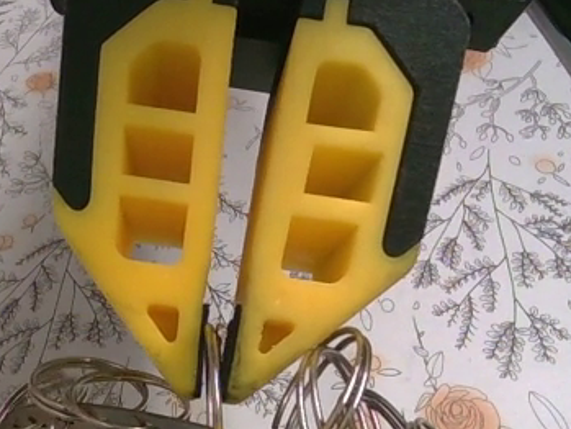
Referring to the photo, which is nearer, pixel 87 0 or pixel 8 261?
pixel 87 0

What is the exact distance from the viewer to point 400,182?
0.101 meters

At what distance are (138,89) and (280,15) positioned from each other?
43 mm

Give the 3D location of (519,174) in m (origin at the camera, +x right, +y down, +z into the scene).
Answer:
(0.109, -0.019, 0.318)

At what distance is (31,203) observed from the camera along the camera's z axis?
32.3 centimetres

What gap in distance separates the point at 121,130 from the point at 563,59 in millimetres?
335

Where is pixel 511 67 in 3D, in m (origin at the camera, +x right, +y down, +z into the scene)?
(0.122, -0.079, 0.368)

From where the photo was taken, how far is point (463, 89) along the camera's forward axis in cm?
36.0

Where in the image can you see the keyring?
(213, 419)

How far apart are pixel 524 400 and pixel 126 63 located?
0.209 meters

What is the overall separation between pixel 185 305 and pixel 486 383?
0.607 ft

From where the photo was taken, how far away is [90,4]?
9.5cm

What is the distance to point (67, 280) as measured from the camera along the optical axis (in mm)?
290

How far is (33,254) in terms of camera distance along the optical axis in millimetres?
302

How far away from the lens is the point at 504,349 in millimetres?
260

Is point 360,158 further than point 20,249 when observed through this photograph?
No

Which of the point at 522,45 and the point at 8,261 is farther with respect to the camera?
the point at 522,45

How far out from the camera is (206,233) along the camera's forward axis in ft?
0.321
